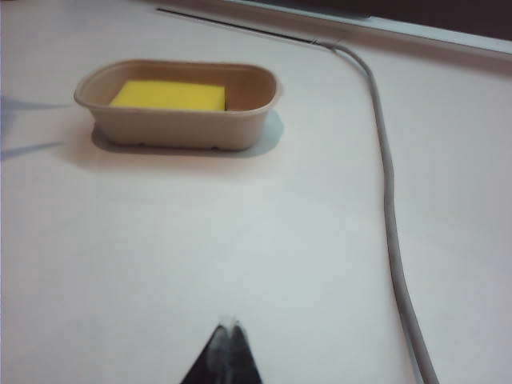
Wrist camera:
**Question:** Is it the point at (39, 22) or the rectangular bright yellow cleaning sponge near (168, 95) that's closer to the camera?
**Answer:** the rectangular bright yellow cleaning sponge near (168, 95)

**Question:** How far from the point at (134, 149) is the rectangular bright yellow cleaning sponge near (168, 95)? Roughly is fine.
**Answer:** 67 mm

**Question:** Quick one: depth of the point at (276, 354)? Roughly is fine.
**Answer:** 204 mm

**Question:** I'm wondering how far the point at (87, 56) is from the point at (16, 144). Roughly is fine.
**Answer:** 225 mm

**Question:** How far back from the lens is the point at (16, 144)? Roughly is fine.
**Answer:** 353 mm

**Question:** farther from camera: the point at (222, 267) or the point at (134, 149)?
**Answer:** the point at (134, 149)

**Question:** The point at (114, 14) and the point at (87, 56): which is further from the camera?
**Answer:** the point at (114, 14)

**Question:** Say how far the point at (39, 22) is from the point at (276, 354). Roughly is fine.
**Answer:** 711 mm

